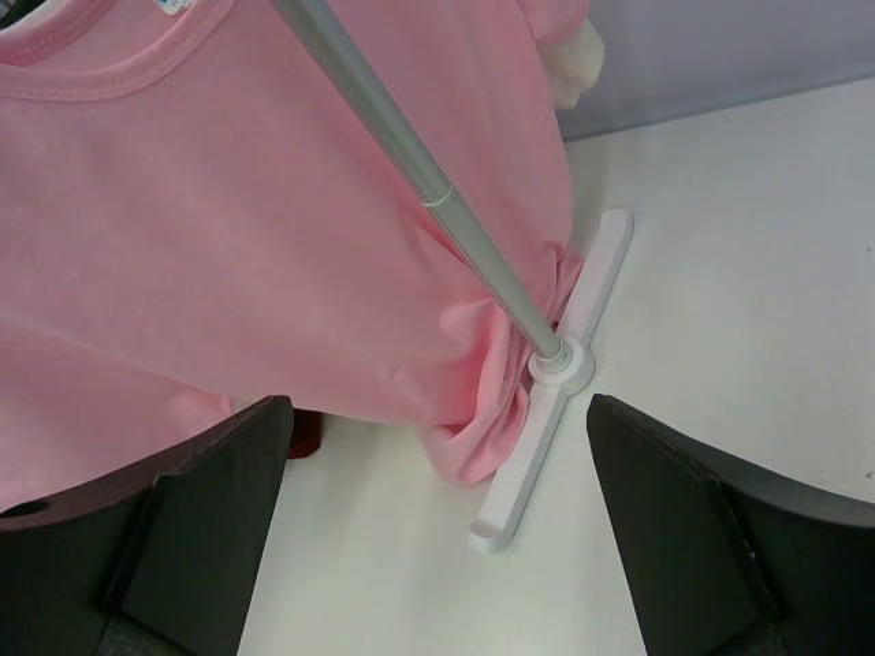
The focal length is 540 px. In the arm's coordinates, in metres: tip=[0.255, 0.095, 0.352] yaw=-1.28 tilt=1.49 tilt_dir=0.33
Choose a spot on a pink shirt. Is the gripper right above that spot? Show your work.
Pink shirt: at (248, 205)
Where the gripper would land: (653, 592)
Gap right in the picture ≈ -0.139 m
Gap up in the picture ≈ 0.176 m
Picture right, in the arm's axes = (cos(yaw), sin(yaw)) = (cos(-1.28), sin(-1.28)) = (0.287, -0.958)
Picture up, in the arm's axes = (-sin(yaw), cos(yaw)) = (0.958, 0.287)
Move = gap right · picture right + gap up · picture up = -0.139 · (0.287, -0.958) + 0.176 · (0.958, 0.287) = (0.129, 0.184) m
Goal = tip + move = (0.255, 0.095) + (0.129, 0.184) = (0.384, 0.279) m
Distance to move = √(0.129² + 0.184²) = 0.225 m
Lined up (within 0.02 m)? 0.225 ≥ 0.02, so no
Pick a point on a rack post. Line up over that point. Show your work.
Rack post: at (410, 164)
Where the gripper would land: (653, 592)
Gap right in the picture ≈ -0.045 m
Gap up in the picture ≈ 0.189 m
Picture right, in the arm's axes = (cos(yaw), sin(yaw)) = (cos(-1.28), sin(-1.28)) = (0.287, -0.958)
Picture up, in the arm's axes = (-sin(yaw), cos(yaw)) = (0.958, 0.287)
Move = gap right · picture right + gap up · picture up = -0.045 · (0.287, -0.958) + 0.189 · (0.958, 0.287) = (0.168, 0.097) m
Goal = tip + move = (0.255, 0.095) + (0.168, 0.097) = (0.423, 0.192) m
Distance to move = √(0.168² + 0.097²) = 0.194 m
Lined up before moving (within 0.02 m)? 0.194 ≥ 0.02, so no
